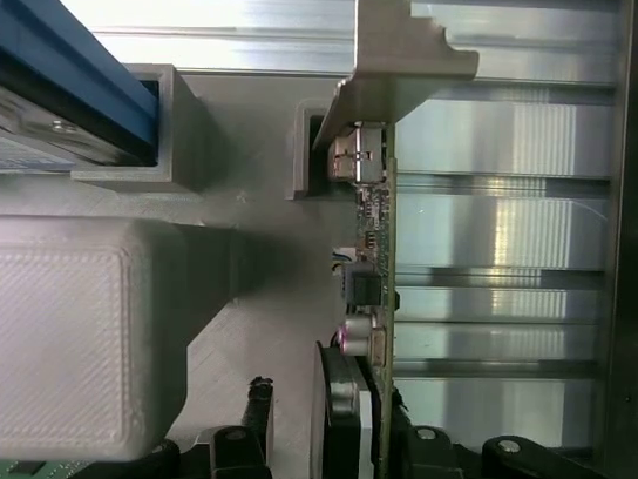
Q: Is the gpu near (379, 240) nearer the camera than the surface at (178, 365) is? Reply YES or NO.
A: NO
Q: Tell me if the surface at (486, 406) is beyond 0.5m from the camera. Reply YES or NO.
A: NO
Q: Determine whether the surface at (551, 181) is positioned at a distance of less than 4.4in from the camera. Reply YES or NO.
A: NO
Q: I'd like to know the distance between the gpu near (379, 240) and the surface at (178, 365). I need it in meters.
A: 0.068m
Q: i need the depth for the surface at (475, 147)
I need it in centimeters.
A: 19.9cm
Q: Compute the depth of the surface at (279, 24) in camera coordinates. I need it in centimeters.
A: 19.4cm
